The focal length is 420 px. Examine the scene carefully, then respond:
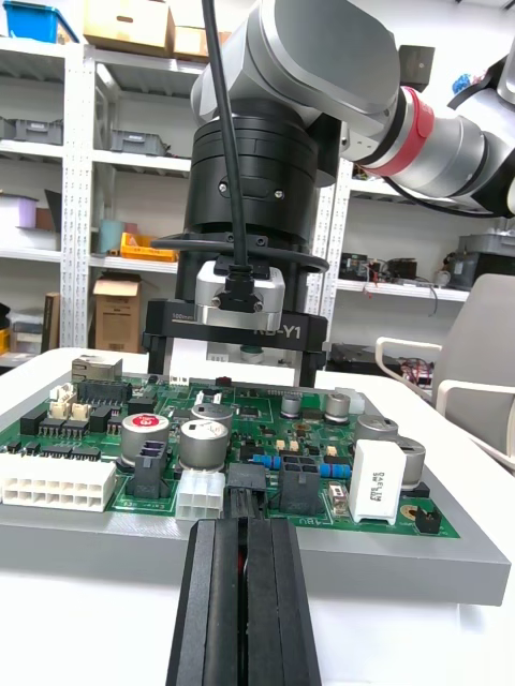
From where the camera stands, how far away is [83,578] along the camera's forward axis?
133 mm

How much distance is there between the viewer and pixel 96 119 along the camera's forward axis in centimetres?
226.3

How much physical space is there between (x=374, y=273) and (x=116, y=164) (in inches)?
66.96

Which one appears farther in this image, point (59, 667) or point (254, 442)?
point (254, 442)

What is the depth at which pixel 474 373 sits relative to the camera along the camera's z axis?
1.345 metres

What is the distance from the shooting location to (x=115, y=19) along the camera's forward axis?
6.673 feet

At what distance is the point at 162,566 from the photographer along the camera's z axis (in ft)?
0.428

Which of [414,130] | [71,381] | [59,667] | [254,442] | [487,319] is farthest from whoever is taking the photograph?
[487,319]

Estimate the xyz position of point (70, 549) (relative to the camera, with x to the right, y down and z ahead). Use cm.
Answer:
(-5.7, 6.4, 12.8)

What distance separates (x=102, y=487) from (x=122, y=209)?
286.0 centimetres

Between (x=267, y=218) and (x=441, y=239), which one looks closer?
(x=267, y=218)

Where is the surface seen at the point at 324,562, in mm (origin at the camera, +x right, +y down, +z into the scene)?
(22, 69, 131)

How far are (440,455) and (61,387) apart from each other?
0.489 meters

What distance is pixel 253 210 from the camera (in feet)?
0.901

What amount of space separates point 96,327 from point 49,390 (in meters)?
2.383

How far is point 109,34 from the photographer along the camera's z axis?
2.043 metres

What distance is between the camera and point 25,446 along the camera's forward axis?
173mm

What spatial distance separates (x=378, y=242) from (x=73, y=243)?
6.442 ft

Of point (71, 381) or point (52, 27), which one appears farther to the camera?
point (52, 27)

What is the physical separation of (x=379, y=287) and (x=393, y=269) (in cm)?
42.5

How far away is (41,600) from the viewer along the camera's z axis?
0.131 meters

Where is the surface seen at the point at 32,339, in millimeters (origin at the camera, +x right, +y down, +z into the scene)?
(-1325, -13, 2508)

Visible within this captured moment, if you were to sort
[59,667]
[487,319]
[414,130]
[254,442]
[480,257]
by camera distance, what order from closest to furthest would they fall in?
[59,667] < [254,442] < [414,130] < [487,319] < [480,257]
